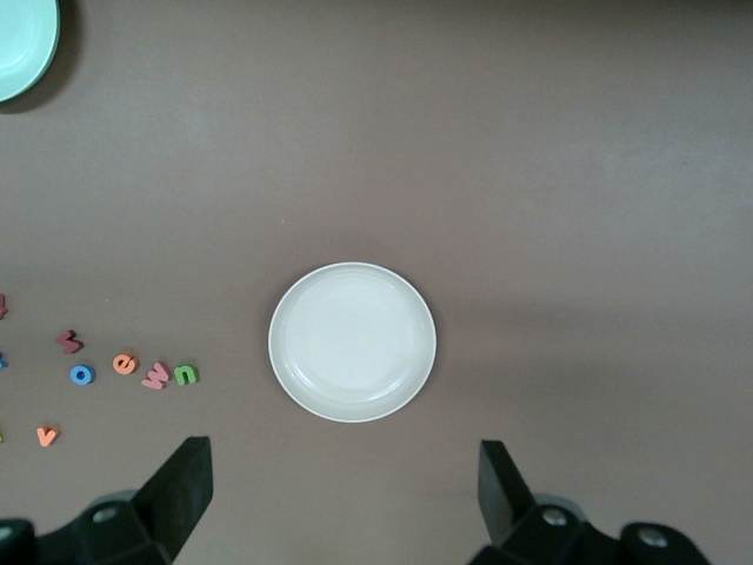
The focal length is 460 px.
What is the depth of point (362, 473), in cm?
59.9
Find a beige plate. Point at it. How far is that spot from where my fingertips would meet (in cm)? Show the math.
Where the fingertips would meet: at (349, 450), depth ≈ 16.4 cm
Beige plate: at (351, 341), depth ≈ 56.2 cm
Forward = object depth - fingertip depth = 56.2 - 16.4 = 39.8 cm
Right of the fingertips ≈ -2.4 cm
Down from the fingertips ≈ 1.1 cm
Distance = sqrt(forward^2 + right^2 + down^2) = sqrt(39.8^2 + (-2.4)^2 + 1.1^2) = 39.9 cm
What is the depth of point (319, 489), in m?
0.603
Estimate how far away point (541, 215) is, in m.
0.544
